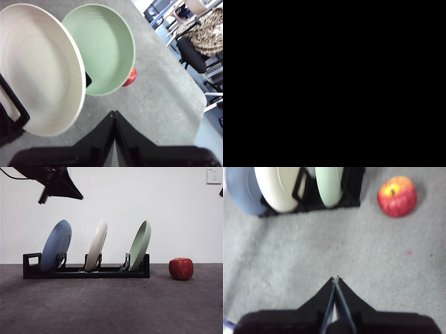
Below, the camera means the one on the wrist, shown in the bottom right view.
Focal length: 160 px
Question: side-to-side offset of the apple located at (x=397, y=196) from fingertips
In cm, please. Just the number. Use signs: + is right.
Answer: 10.9

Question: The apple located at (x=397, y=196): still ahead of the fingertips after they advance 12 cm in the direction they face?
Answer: yes

